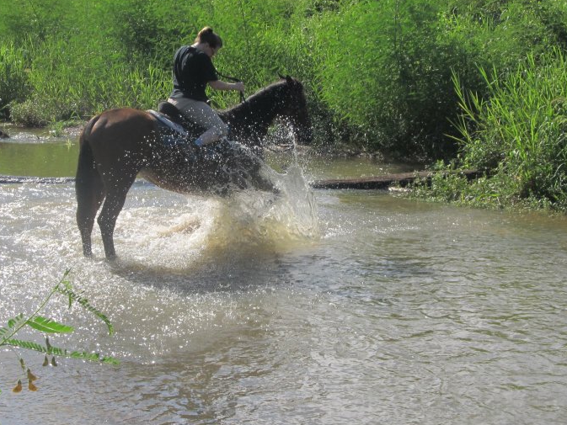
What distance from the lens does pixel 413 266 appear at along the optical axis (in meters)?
6.94

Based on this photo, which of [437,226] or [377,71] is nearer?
[437,226]

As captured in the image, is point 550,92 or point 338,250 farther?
point 550,92

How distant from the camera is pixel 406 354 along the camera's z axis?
4932mm

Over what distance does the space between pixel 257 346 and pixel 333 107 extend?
778 cm

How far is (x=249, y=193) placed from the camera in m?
7.82

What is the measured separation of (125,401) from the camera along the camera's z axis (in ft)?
14.0

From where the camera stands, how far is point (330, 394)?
4390 millimetres

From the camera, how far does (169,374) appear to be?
4649 mm

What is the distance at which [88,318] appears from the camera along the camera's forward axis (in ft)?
18.3

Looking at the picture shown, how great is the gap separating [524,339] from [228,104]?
886 cm

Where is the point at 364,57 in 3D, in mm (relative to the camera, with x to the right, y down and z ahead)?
(1175, -2262, 11700)

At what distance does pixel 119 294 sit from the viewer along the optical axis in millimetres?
6129

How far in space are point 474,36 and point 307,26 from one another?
14.7ft

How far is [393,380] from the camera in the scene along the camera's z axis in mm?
4563

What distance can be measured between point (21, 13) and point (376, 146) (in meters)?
12.1

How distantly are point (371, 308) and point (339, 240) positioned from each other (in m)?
2.12

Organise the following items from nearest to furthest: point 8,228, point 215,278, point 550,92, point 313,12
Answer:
1. point 215,278
2. point 8,228
3. point 550,92
4. point 313,12

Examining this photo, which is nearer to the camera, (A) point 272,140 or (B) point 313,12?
(A) point 272,140

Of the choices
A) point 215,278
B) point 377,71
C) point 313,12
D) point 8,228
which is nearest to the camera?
point 215,278

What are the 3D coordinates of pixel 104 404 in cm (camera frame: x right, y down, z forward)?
(-97, 104, 424)

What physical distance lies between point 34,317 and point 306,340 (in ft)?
10.4

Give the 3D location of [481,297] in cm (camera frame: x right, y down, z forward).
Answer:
(147, 63, 603)
